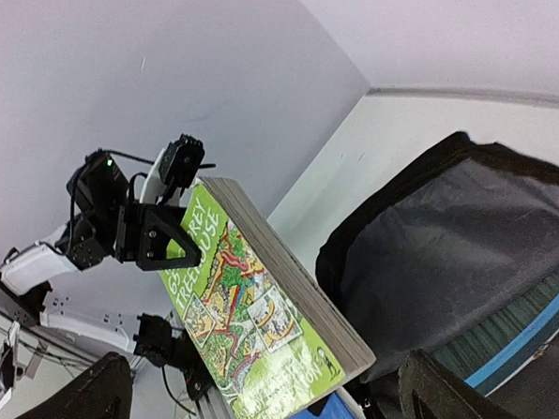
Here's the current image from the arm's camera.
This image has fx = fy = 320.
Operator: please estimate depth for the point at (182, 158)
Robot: 32.2 centimeters
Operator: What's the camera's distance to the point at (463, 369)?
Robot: 22.9 centimeters
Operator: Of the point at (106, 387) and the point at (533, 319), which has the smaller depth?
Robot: the point at (106, 387)
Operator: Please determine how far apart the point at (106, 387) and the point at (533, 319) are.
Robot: 31.3 centimeters
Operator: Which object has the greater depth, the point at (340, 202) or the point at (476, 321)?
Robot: the point at (340, 202)
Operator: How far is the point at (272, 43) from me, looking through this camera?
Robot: 71.1 centimeters
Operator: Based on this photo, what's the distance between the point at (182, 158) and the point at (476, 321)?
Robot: 32.7 centimeters
